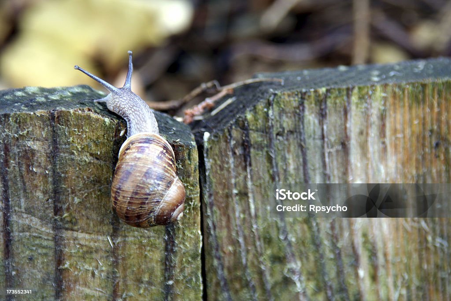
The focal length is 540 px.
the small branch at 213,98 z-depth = 20.1 centimeters
